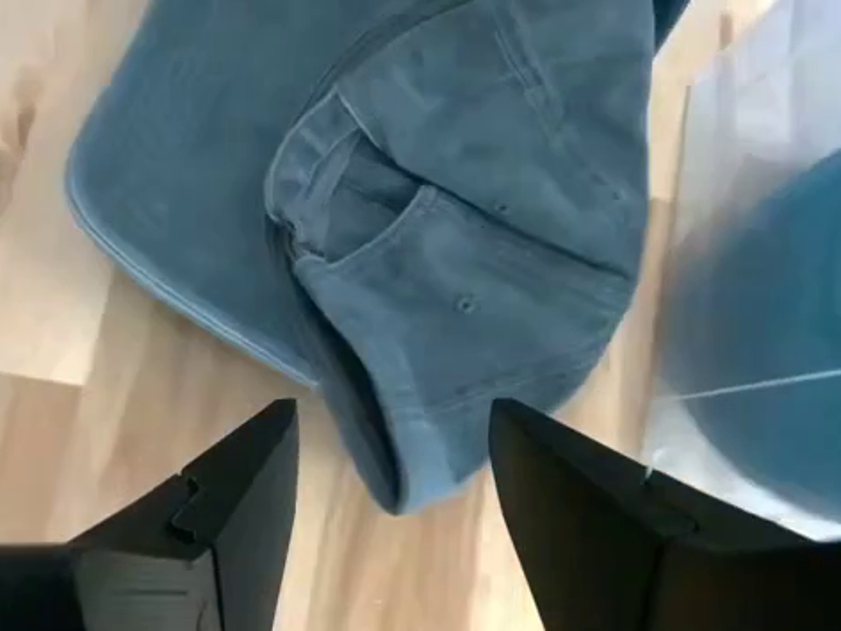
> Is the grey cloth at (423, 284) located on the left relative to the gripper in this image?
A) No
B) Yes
A
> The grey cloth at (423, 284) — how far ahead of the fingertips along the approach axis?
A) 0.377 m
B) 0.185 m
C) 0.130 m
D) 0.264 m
C
